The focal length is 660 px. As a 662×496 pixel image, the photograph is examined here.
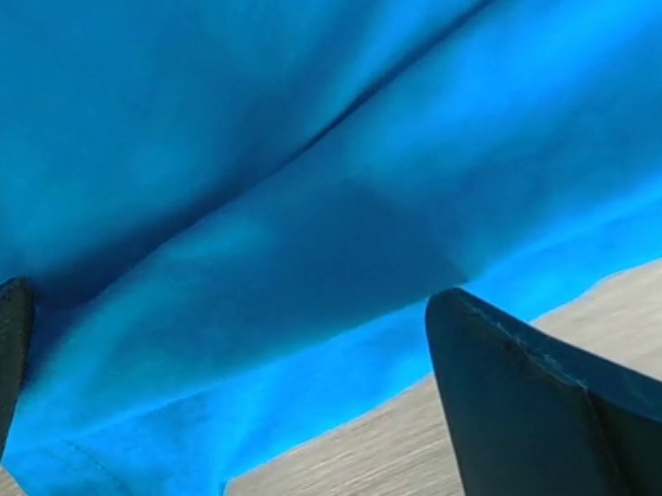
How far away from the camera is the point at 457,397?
13.5 centimetres

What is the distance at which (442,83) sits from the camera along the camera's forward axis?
0.386 feet

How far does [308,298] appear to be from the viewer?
0.138 metres

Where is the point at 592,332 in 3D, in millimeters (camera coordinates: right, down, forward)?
(73, 23, 197)

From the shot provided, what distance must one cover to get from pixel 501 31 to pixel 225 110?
49 millimetres

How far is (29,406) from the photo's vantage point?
0.143m

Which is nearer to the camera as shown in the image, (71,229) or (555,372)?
(555,372)

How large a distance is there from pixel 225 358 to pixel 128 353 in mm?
21

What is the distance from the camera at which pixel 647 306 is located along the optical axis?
0.193 meters

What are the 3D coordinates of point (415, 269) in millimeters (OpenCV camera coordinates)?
(17, 4, 139)

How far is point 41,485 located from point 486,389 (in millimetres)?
131

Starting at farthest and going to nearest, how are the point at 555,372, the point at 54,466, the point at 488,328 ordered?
the point at 54,466 > the point at 488,328 > the point at 555,372

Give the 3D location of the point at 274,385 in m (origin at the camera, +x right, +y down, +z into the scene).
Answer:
(-0.015, 0.035, 0.169)

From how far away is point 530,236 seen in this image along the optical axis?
0.137m

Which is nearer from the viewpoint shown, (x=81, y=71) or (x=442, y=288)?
(x=81, y=71)

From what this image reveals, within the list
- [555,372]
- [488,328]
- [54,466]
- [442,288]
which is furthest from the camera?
[54,466]

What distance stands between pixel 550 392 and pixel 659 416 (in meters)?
0.018

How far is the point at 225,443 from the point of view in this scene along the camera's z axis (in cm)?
17.4

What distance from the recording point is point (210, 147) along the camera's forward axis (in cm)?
12.2

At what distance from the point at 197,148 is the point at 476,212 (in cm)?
5.6

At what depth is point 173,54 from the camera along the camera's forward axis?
0.353 ft

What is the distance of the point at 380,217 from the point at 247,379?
5.8 cm
